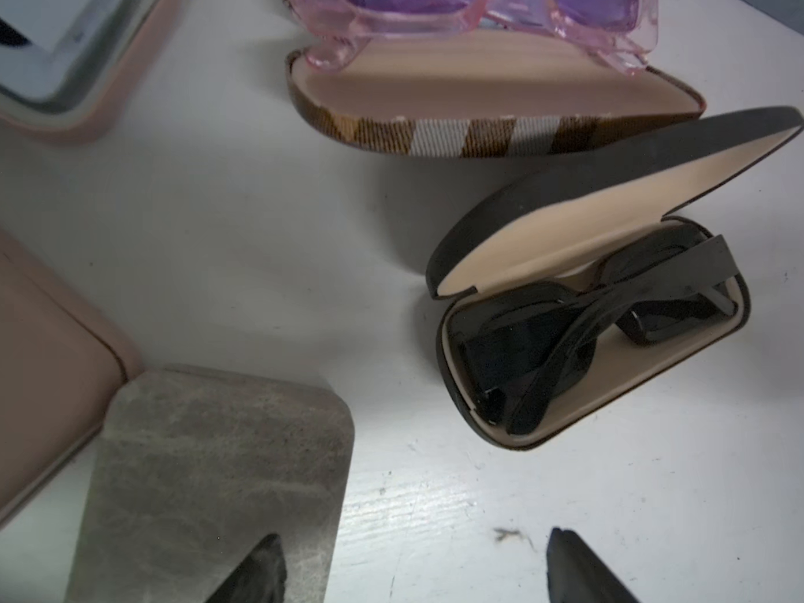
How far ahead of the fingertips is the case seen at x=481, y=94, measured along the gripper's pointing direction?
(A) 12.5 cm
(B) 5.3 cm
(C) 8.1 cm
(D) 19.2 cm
(C)
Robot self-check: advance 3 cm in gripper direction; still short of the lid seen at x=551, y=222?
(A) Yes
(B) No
(A)
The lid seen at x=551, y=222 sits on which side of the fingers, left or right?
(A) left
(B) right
(B)
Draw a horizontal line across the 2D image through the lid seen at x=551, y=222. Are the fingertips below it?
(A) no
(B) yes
(B)
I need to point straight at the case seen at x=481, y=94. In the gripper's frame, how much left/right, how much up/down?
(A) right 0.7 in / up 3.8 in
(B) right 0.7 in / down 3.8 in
(A)
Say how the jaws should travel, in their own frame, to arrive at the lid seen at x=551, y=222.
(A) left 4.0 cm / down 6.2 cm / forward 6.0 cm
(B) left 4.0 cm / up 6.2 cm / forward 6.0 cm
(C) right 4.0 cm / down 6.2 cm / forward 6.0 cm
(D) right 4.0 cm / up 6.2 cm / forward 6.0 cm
(D)
